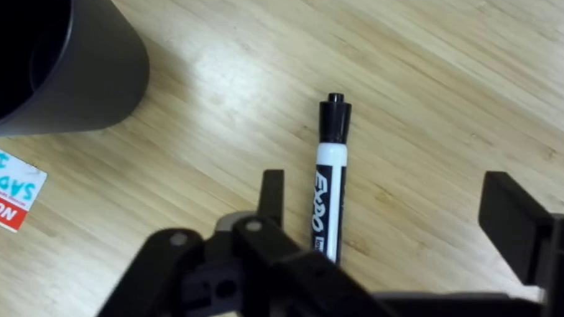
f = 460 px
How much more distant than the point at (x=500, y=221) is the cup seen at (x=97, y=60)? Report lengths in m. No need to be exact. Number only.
0.03
